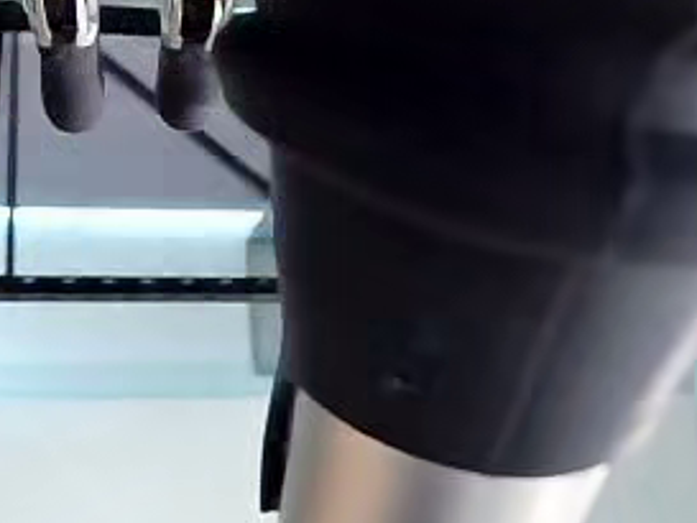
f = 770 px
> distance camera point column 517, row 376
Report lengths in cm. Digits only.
7.3
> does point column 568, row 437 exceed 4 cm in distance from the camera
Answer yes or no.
Yes.
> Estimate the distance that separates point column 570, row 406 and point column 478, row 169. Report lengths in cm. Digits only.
2.7
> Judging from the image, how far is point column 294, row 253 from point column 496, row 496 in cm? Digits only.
3.2
